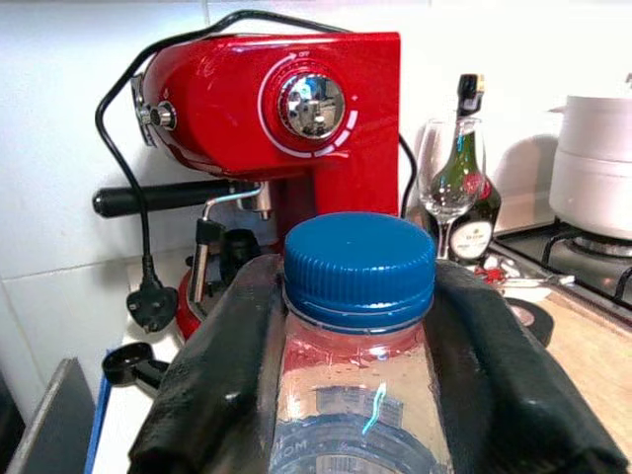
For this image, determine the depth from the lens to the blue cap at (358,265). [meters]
approx. 0.070 m

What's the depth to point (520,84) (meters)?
approx. 0.600 m

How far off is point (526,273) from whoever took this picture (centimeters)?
approx. 49.9 cm

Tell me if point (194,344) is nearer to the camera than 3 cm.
no

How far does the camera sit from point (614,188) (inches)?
approx. 18.8 in

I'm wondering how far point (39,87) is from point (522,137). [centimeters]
approx. 65.6 cm

